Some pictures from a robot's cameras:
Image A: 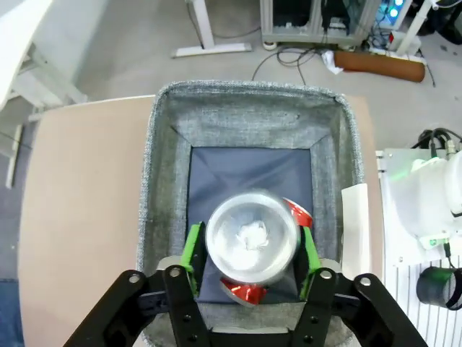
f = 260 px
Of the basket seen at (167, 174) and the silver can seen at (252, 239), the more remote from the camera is the basket.
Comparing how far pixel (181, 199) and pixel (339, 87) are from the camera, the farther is pixel (339, 87).
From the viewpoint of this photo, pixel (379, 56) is 117.3cm away.
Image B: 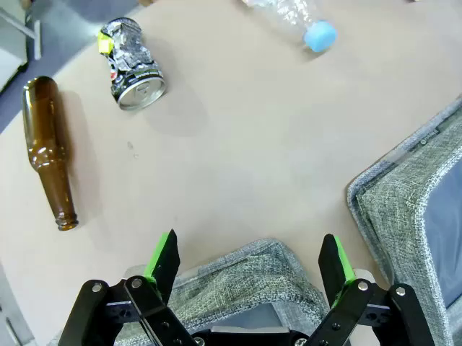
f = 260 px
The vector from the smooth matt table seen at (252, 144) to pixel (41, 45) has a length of 183.3cm.
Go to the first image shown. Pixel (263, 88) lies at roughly 28.1cm from the camera.
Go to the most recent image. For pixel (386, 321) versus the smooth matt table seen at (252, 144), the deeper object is the smooth matt table seen at (252, 144).
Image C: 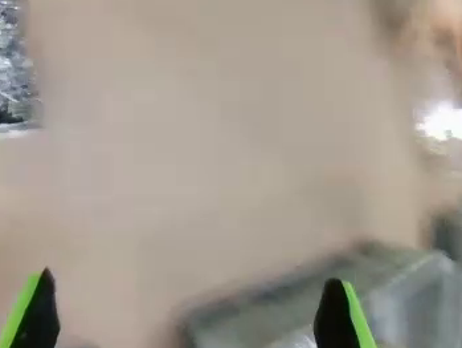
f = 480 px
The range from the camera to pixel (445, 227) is 60.2cm.
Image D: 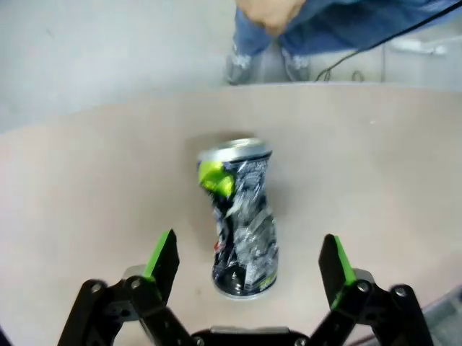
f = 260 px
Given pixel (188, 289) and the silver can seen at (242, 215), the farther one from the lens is pixel (188, 289).
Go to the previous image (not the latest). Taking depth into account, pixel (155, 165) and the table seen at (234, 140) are 8.6cm apart.
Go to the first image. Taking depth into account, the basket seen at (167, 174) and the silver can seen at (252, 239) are 21.2cm apart.
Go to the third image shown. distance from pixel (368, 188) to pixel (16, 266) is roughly 39.8cm
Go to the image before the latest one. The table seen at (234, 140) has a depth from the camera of 45.8cm.
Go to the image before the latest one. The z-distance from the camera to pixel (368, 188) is 55.8cm.
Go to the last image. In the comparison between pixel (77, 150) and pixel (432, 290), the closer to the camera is pixel (77, 150).
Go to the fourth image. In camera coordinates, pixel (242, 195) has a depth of 16.3cm.
